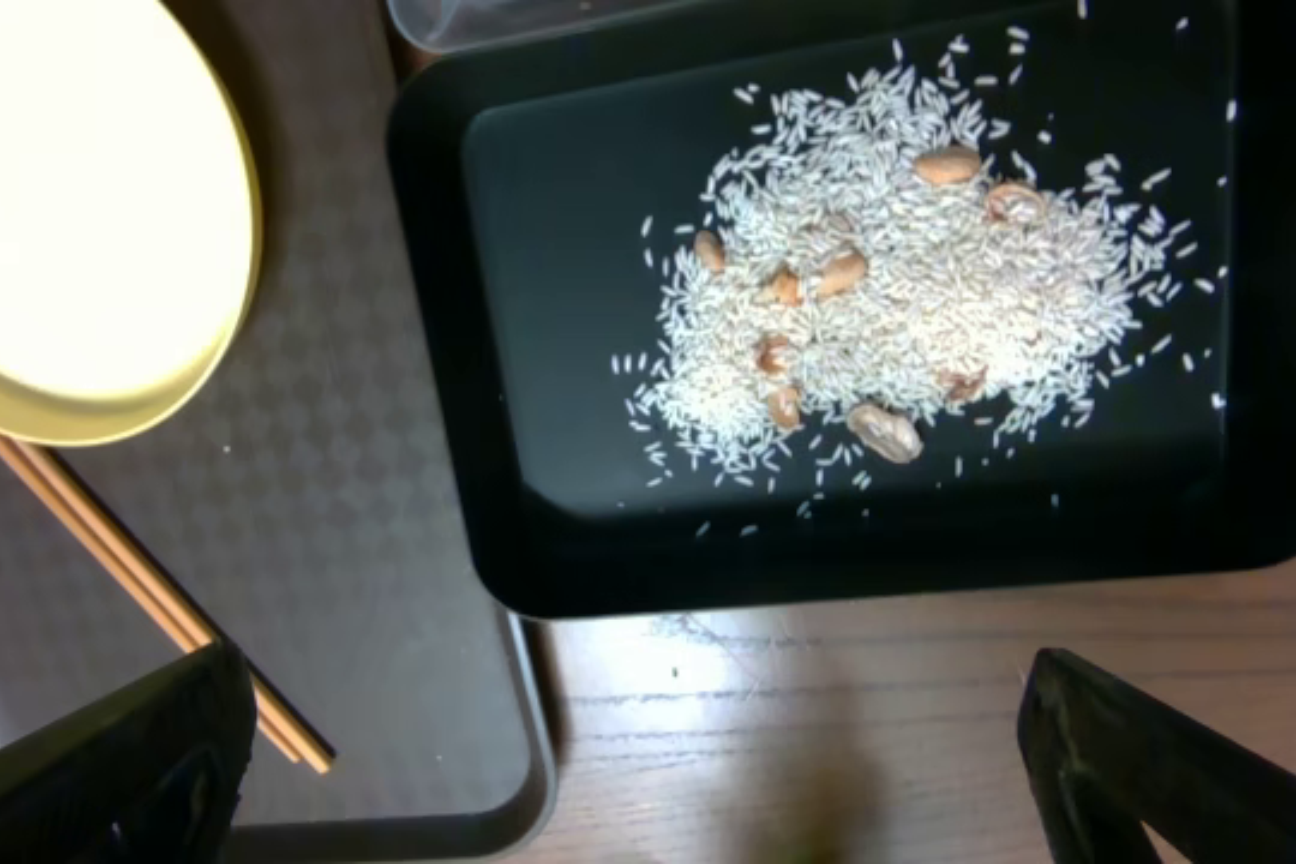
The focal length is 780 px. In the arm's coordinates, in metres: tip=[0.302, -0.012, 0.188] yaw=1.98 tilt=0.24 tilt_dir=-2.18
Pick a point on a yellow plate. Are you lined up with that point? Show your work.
Yellow plate: pixel (66, 200)
Where the gripper would land: (697, 405)
Gap right in the image ≈ -0.245 m
Gap up in the image ≈ 0.074 m
Image right, in the arm's axes = (cos(yaw), sin(yaw)) = (cos(1.98), sin(1.98)) = (-0.398, 0.917)
Image up, in the arm's axes = (-sin(yaw), cos(yaw)) = (-0.917, -0.398)
Move = gap right × image right + gap up × image up = -0.245 × (-0.398, 0.917) + 0.074 × (-0.917, -0.398) = (0.030, -0.254) m
Target = tip + move = (0.302, -0.012) + (0.030, -0.254) = (0.332, -0.266) m
Length of the move = √(0.030² + (-0.254)²) = 0.256 m
Lined up (within 0.02 m)? 0.256 ≥ 0.02, so no
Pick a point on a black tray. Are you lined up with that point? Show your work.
Black tray: pixel (562, 135)
Where the gripper would land: (697, 405)
Gap right in the image ≈ -0.048 m
Gap up in the image ≈ 0.093 m
Image right, in the arm's axes = (cos(yaw), sin(yaw)) = (cos(1.98), sin(1.98)) = (-0.398, 0.917)
Image up, in the arm's axes = (-sin(yaw), cos(yaw)) = (-0.917, -0.398)
Move = gap right × image right + gap up × image up = -0.048 × (-0.398, 0.917) + 0.093 × (-0.917, -0.398) = (-0.066, -0.081) m
Target = tip + move = (0.302, -0.012) + (-0.066, -0.081) = (0.236, -0.093) m
Length of the move = √((-0.066)² + (-0.081)²) = 0.104 m
Lined up (within 0.02 m)? 0.104 ≥ 0.02, so no
